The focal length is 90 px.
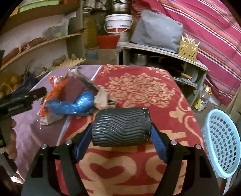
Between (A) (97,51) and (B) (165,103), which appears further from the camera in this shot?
(A) (97,51)

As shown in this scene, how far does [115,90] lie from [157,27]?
690 mm

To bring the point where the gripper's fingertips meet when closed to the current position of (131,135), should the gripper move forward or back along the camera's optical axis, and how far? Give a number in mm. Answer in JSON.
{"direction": "back", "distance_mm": 30}

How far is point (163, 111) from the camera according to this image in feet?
0.733

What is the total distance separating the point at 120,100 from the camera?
0.256m

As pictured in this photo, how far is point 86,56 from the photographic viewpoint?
76.3cm

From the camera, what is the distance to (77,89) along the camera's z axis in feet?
0.651

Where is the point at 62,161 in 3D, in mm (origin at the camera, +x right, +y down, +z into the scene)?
(-42, 45, 45)

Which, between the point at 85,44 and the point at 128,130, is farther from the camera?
the point at 85,44

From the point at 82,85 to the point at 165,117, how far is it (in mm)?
214

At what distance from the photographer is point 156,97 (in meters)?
0.264

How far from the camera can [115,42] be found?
0.707 metres

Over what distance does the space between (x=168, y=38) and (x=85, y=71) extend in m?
0.671

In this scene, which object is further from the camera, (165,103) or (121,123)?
(165,103)

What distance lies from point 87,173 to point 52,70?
2.679 ft

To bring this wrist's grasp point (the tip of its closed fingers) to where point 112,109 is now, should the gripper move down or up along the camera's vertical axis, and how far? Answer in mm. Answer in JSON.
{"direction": "up", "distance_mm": 22}

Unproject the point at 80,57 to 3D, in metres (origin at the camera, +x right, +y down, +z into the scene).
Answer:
(-0.400, -0.402, 0.775)

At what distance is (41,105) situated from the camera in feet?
0.771

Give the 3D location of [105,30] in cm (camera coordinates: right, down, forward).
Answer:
(-17.2, -75.1, 80.7)

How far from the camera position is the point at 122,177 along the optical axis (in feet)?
0.364

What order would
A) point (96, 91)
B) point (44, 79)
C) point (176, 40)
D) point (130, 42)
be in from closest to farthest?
point (96, 91), point (44, 79), point (176, 40), point (130, 42)

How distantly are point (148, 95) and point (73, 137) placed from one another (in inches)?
9.18

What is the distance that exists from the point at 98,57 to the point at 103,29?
1.601 feet

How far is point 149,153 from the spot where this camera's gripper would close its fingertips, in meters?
0.083

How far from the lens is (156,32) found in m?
0.584

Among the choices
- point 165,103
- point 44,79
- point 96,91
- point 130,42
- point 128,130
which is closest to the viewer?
point 128,130

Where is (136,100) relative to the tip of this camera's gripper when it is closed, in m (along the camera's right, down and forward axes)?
(0.043, -0.033, 0.128)
